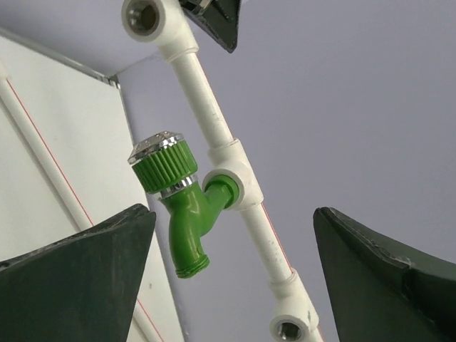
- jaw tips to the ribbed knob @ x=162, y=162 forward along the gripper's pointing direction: 3.7 centimetres
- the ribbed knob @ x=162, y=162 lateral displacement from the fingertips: 4.2 centimetres to the left
